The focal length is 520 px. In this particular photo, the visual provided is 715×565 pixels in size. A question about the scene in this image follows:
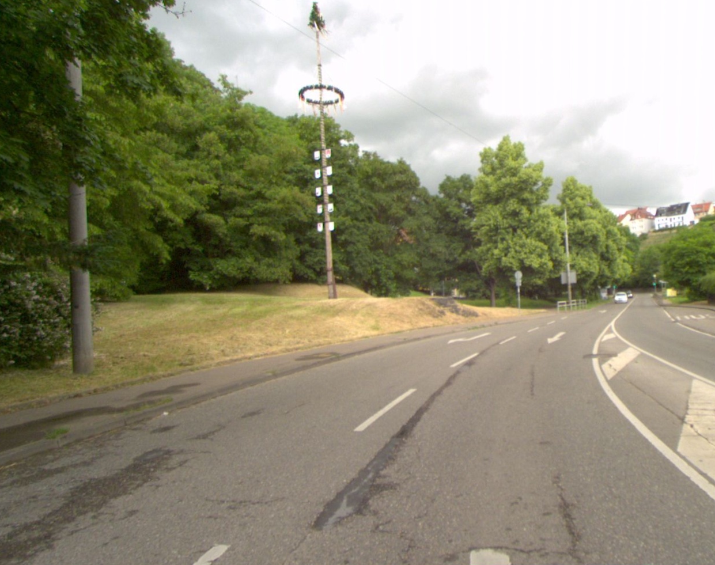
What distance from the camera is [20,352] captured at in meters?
12.2

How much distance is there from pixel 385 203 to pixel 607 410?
54.4 meters

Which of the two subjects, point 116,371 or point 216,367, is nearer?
point 116,371

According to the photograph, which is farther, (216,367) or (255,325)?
(255,325)

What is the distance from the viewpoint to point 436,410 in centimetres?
787

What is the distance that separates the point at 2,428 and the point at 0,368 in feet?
12.1

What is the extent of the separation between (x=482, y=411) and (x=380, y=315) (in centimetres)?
1870

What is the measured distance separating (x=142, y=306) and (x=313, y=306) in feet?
25.0

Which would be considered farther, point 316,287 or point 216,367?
point 316,287

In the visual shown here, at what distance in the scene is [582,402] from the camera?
7.60m

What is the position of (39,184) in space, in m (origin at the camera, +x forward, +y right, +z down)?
(8.09, -3.99, -1.27)

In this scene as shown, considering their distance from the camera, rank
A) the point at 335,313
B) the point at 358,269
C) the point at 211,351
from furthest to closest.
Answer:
the point at 358,269
the point at 335,313
the point at 211,351

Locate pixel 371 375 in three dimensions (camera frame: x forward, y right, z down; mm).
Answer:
(11898, 438, 2091)

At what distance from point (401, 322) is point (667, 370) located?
1610cm

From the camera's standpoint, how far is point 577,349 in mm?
14651

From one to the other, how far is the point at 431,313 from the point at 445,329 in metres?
2.99

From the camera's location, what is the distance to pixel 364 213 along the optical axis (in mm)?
51008

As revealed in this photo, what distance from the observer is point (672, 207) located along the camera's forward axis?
109ft

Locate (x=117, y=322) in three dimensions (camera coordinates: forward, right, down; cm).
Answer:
(2063, -795, 146)

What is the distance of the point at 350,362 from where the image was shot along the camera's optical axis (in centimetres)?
1453

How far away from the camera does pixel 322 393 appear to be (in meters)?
10.0

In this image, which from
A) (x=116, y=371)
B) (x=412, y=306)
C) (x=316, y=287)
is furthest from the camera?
(x=316, y=287)

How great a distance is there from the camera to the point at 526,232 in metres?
42.7
